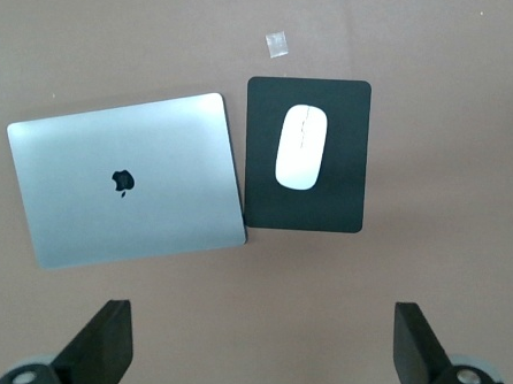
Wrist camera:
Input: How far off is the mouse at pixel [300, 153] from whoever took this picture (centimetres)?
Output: 59.5 centimetres.
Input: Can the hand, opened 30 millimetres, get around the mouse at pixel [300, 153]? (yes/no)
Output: No.
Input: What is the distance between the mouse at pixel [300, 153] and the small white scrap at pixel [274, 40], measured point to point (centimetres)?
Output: 15.2 centimetres.
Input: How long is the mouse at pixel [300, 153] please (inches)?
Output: 4.4 inches.
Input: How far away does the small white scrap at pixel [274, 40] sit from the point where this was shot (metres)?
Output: 0.584 metres.
